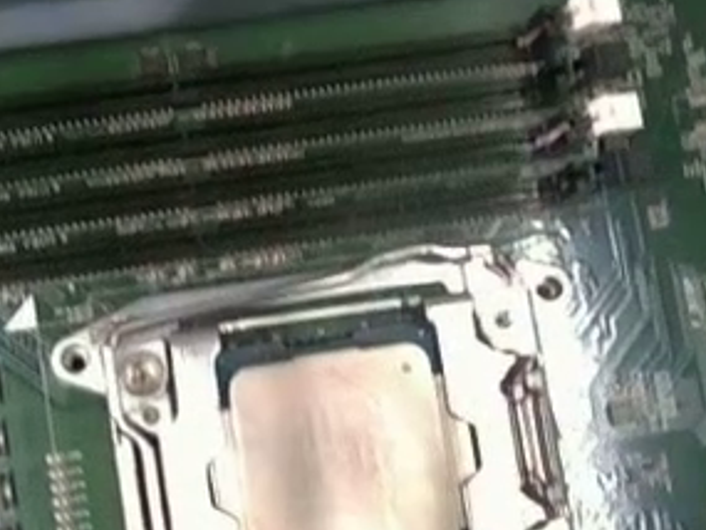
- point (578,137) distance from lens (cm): 19.8
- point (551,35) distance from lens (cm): 20.1
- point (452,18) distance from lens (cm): 20.8
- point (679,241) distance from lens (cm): 20.9
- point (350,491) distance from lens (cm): 18.1
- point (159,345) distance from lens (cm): 18.3
